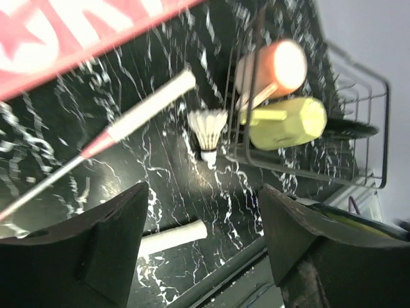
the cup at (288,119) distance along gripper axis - 0.21 meters
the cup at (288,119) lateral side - right
